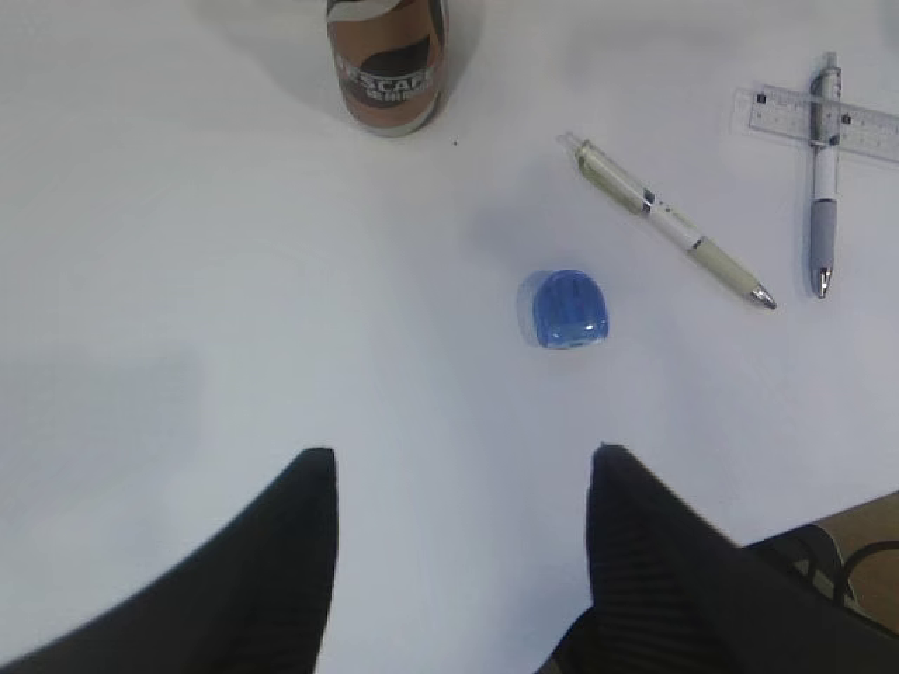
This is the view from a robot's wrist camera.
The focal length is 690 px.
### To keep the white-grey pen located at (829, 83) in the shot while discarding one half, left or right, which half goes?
Left.

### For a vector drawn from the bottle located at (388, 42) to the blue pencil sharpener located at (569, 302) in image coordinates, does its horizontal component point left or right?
Right.

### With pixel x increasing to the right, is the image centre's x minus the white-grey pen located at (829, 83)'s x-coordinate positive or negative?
Negative.

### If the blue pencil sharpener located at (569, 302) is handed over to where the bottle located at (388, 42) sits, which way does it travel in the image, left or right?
Left.

